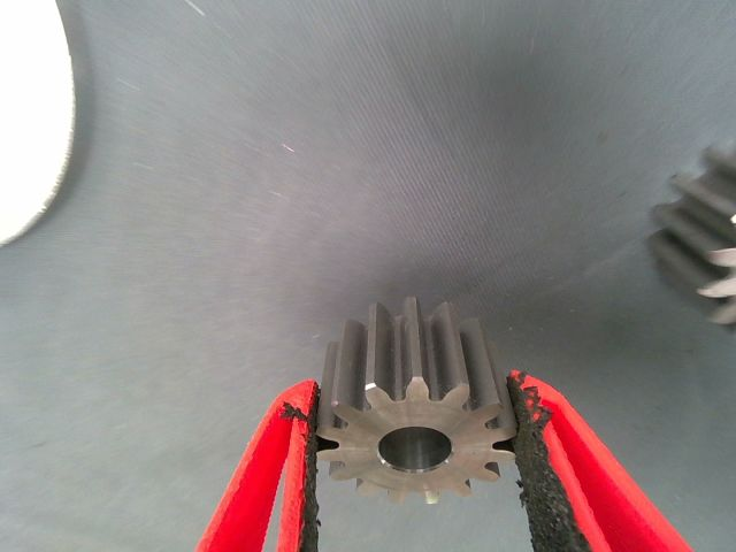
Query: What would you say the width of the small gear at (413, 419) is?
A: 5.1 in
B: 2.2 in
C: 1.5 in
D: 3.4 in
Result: C: 1.5 in
